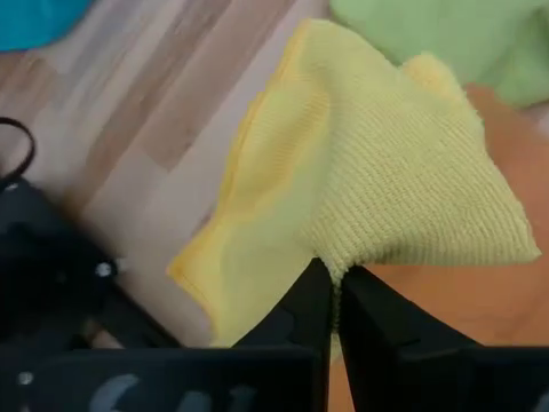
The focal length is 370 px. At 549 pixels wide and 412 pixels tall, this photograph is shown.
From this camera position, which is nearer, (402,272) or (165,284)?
(402,272)

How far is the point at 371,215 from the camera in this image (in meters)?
0.100

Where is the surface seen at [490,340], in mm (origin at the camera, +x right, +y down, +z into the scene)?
(148, 92, 243)

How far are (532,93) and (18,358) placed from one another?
417 millimetres

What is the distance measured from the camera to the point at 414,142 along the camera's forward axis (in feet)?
0.349

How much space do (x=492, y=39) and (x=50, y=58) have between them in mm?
353

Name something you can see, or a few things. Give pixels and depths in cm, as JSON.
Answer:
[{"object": "yellow towel", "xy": [373, 184], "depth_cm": 10.2}]

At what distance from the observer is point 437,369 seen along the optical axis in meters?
0.042

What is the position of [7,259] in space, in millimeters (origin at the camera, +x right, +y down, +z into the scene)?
(-175, 35, 251)

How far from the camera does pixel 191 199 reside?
0.296 m

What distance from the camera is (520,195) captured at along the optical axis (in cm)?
24.2

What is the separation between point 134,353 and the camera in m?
0.036

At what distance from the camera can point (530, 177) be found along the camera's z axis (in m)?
0.241

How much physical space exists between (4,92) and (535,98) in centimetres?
42.5

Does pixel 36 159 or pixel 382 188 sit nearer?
pixel 382 188

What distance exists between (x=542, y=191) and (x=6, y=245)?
0.363 m

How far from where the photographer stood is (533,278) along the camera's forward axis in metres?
0.238

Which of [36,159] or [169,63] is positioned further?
[36,159]
